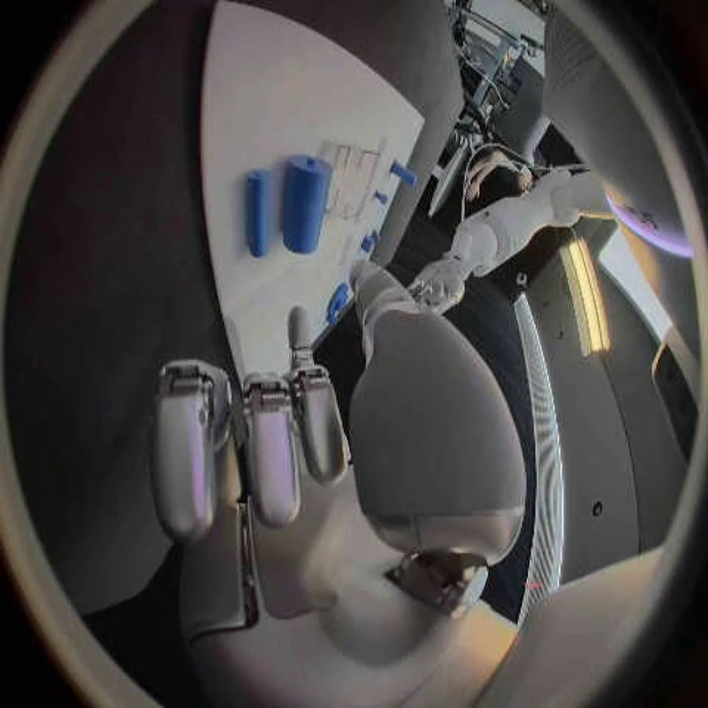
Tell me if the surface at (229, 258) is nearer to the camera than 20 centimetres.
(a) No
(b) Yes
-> (b)
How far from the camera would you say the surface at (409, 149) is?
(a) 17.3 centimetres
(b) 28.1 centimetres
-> (b)
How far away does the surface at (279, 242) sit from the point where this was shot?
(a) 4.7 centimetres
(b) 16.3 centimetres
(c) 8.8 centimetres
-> (b)
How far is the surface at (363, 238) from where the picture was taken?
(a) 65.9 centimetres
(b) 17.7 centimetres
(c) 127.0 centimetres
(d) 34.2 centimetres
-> (d)
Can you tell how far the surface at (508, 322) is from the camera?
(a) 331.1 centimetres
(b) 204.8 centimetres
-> (b)
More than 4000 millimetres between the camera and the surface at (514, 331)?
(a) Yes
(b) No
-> (b)
